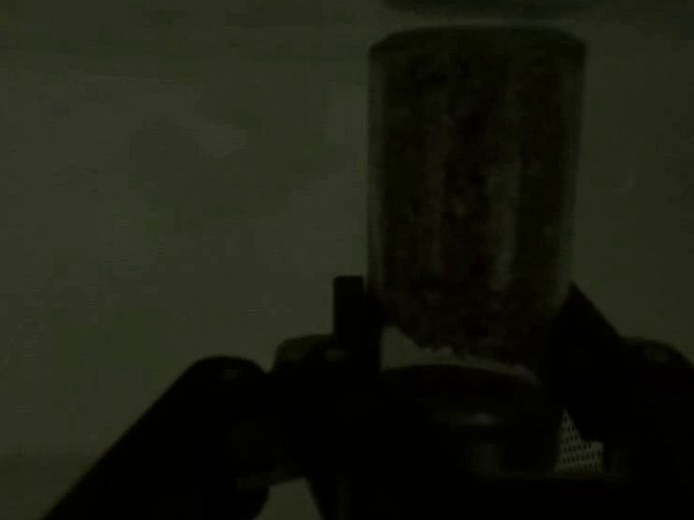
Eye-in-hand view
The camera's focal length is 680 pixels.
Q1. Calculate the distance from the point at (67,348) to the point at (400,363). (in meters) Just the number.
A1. 0.282

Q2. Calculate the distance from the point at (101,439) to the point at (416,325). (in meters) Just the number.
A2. 0.302

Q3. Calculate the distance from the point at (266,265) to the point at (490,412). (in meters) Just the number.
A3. 0.249

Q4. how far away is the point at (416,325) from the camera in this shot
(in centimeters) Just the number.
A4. 13.7

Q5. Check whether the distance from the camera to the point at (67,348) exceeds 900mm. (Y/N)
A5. N.

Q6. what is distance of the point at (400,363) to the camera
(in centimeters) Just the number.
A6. 14.0

